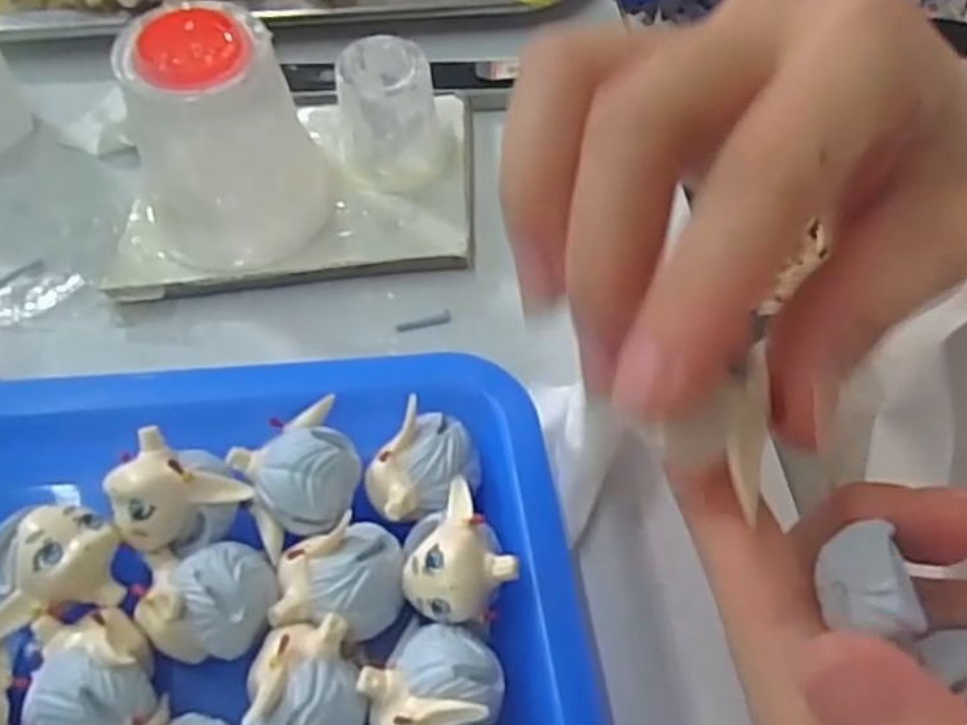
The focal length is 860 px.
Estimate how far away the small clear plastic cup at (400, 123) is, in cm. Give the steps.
Opposite edges: (391, 35), (391, 193)
True span ≈ 5.0 cm
Apparent span = 193 - 35 = 158 px
Distance from the camera = focal length · true span / apparent span = 860 · 5.0 / 158 = 27.2 cm
